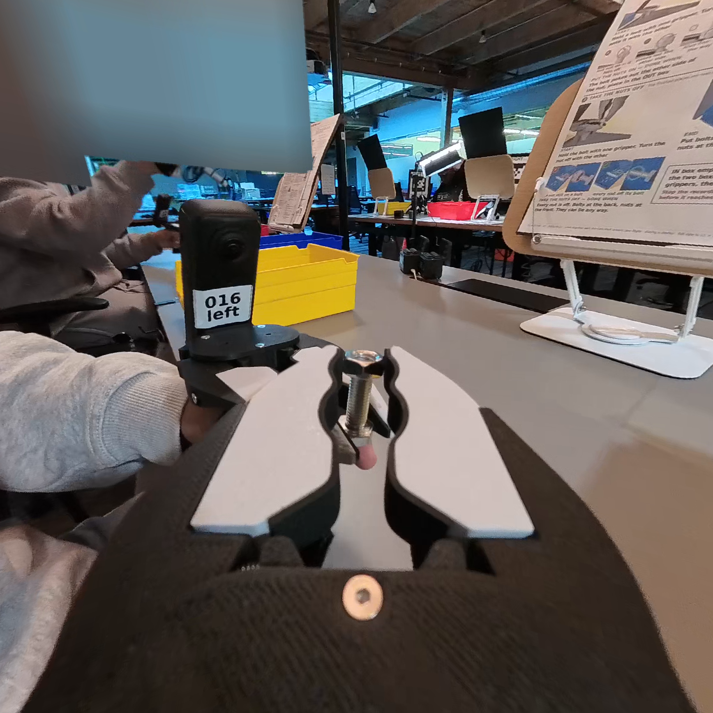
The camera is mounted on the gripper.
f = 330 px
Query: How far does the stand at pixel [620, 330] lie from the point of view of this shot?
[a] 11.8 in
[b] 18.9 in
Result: [b]
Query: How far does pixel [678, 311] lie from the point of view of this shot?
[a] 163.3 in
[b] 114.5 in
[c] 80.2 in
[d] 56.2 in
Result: [c]
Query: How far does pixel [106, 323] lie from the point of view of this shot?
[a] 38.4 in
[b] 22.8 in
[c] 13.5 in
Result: [a]
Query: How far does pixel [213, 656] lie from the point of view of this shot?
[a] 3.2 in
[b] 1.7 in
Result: [b]
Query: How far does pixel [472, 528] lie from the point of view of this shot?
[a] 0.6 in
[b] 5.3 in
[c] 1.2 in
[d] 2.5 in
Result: [d]
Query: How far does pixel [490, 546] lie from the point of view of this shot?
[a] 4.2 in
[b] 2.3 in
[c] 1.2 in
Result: [b]
